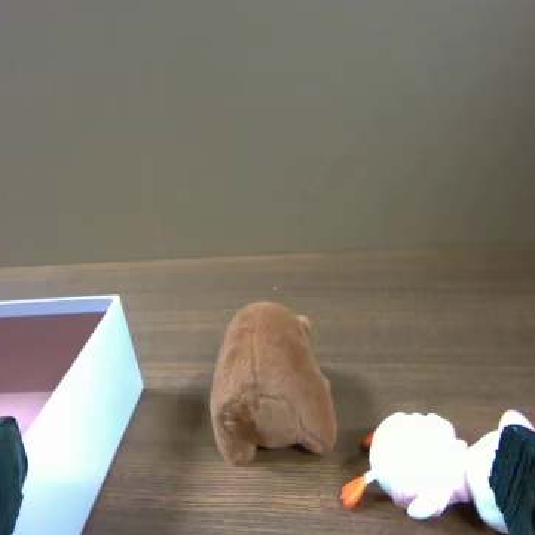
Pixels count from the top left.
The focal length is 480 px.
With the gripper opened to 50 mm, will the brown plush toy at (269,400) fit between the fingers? no
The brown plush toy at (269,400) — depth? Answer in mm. about 300 mm
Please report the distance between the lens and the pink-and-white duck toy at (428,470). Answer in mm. about 264 mm
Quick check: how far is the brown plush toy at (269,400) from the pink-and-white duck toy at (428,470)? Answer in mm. about 99 mm
